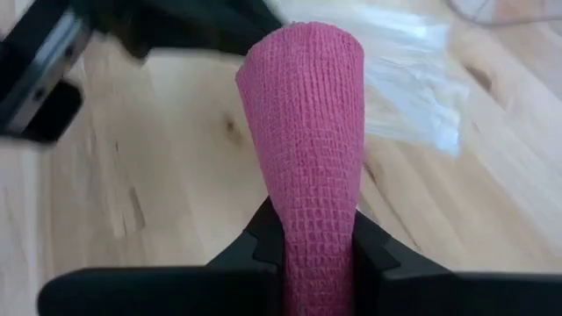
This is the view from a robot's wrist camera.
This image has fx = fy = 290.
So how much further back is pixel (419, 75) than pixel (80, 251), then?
Approximately 6.0 centimeters.
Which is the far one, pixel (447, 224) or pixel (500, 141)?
Pixel (500, 141).
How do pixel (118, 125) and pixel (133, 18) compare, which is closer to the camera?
Pixel (133, 18).
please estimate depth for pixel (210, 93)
Approximately 20.0 centimeters.
